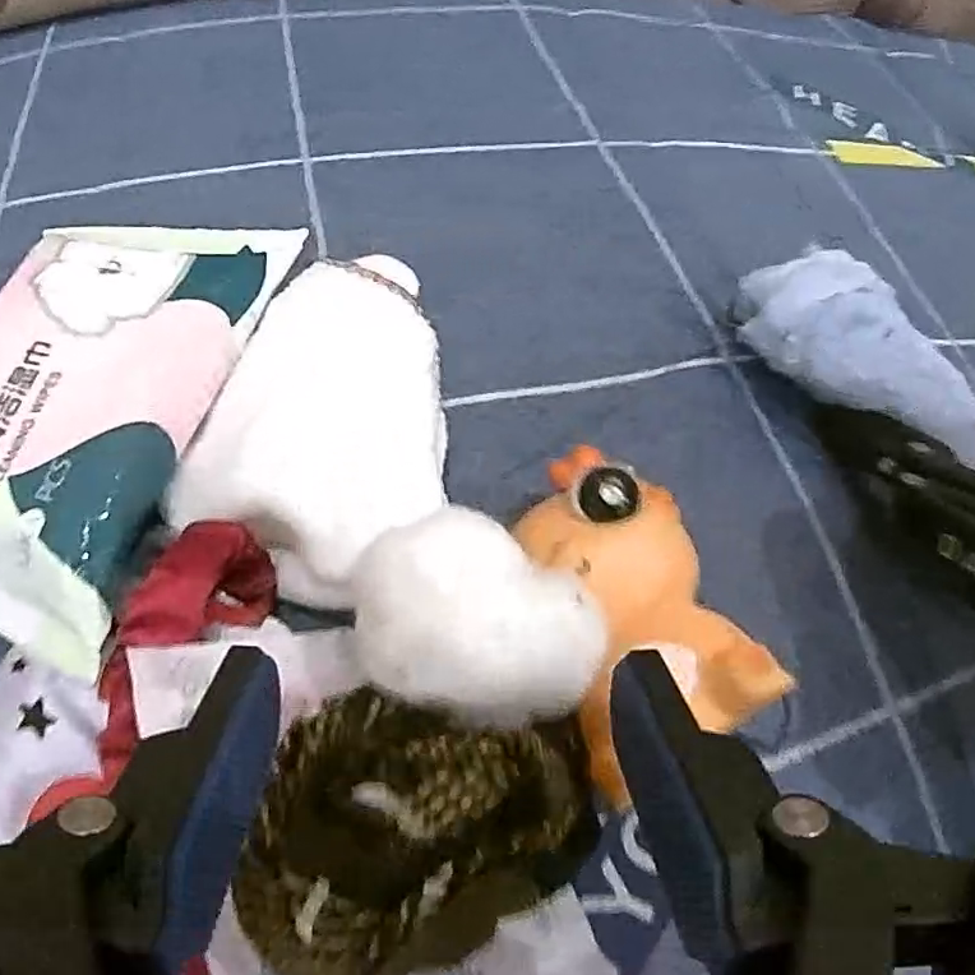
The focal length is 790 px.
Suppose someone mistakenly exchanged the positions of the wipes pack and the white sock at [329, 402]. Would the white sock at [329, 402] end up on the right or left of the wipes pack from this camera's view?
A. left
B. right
A
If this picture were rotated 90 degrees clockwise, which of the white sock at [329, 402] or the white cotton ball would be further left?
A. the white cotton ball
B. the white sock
A
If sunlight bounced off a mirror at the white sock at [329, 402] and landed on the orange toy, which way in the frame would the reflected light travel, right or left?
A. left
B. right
B
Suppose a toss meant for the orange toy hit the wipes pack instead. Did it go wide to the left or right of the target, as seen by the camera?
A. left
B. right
A
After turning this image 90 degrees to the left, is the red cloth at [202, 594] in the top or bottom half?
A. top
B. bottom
B
